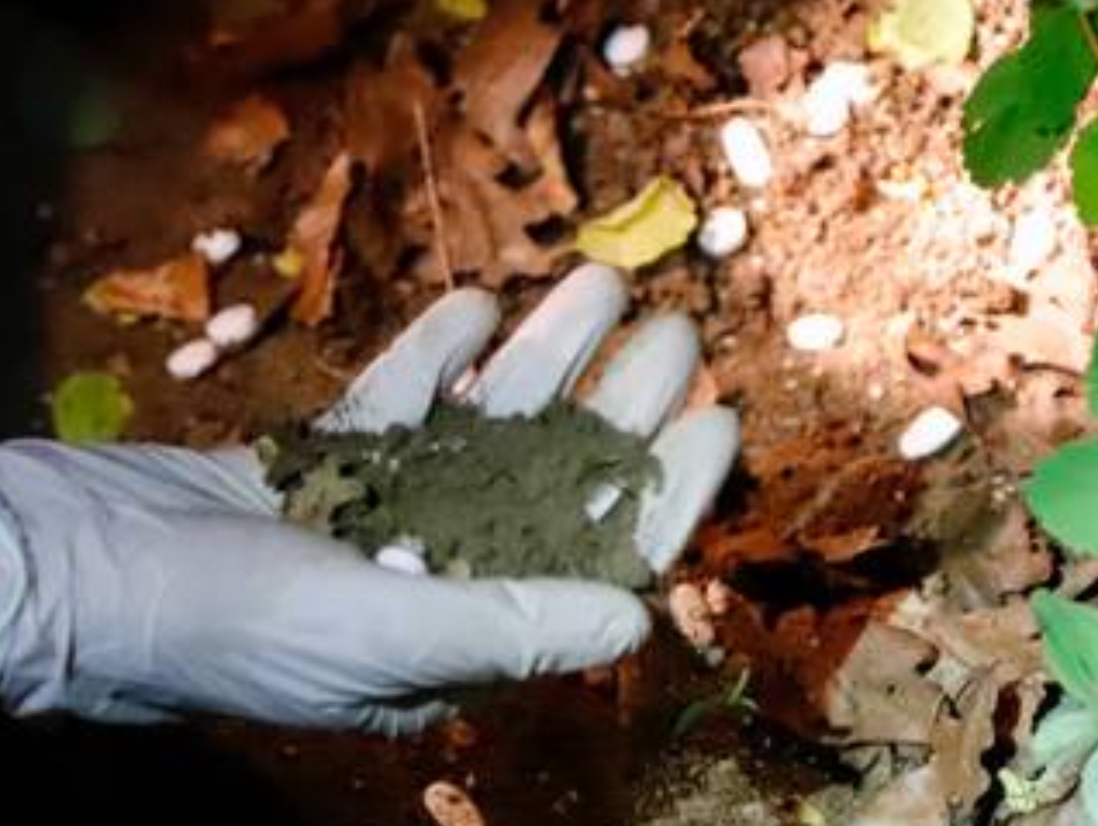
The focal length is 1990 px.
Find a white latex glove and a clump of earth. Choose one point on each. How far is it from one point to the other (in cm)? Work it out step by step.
White latex glove: at (288, 592), depth ≈ 48.7 cm
Clump of earth: at (478, 492), depth ≈ 52.3 cm
Gap in the image plane ≈ 4.8 cm
Depth gap = 52.3 - 48.7 = 3.6 cm
Total distance = √(gap in the image plane² + depth gap²) = √(4.8² + 3.6²) = 6.0 cm
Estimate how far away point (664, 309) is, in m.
0.551
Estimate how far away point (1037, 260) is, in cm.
51.5
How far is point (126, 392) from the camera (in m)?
0.578
